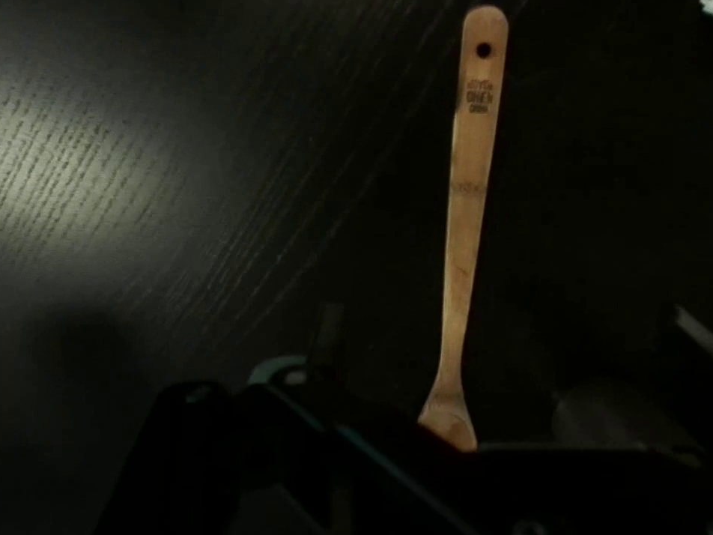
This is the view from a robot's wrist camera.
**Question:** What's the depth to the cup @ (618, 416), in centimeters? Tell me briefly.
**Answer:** Looks like 28.6 cm.

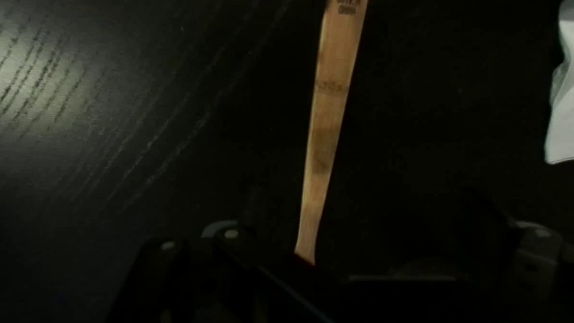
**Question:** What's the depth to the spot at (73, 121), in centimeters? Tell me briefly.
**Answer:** Looks like 19.9 cm.

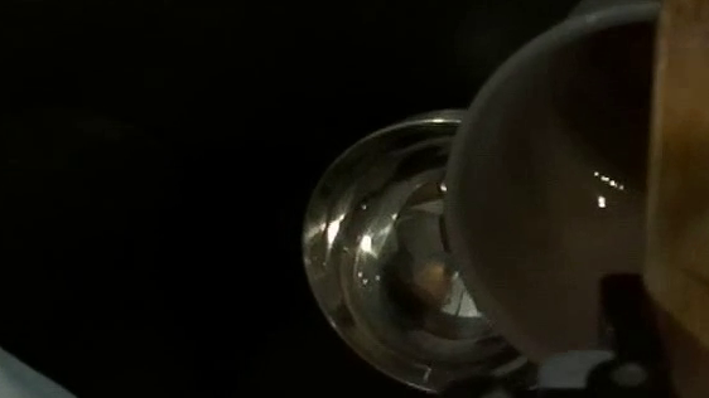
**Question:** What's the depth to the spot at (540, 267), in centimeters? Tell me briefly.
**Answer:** Looks like 24.4 cm.

